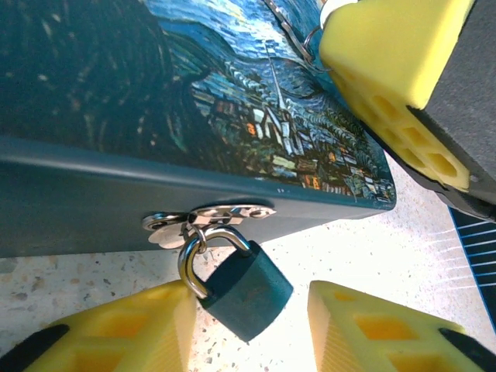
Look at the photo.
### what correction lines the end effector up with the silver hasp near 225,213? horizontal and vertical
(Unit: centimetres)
About 0.7 cm left and 3.4 cm up.

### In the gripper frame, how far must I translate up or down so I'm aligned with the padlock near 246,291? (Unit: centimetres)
Looks like 0.8 cm up.

